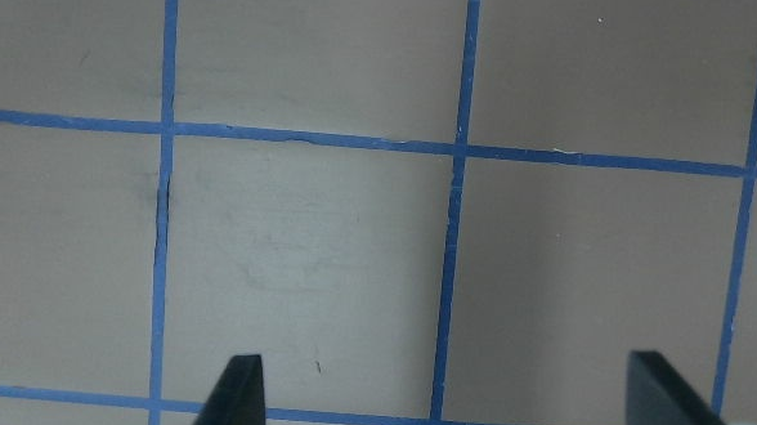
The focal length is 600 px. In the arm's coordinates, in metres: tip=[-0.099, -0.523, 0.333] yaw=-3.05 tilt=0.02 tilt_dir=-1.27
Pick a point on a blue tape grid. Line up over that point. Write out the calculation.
Blue tape grid: at (335, 417)
Where the gripper would land: (412, 188)
Error right in the picture ≈ -0.067 m
Error up in the picture ≈ -0.199 m
Picture right, in the arm's axes = (cos(yaw), sin(yaw)) = (cos(-3.05), sin(-3.05)) = (-0.996, -0.091)
Picture up, in the arm's axes = (-sin(yaw), cos(yaw)) = (0.091, -0.996)
Move = error right × picture right + error up × picture up = -0.067 × (-0.996, -0.091) + (-0.199) × (0.091, -0.996) = (0.049, 0.204) m
Goal = tip + move = (-0.099, -0.523) + (0.049, 0.204) = (-0.050, -0.319) m
Length of the move = √(0.049² + 0.204²) = 0.210 m
Lined up already (within 0.02 m)? 0.210 ≥ 0.02, so no
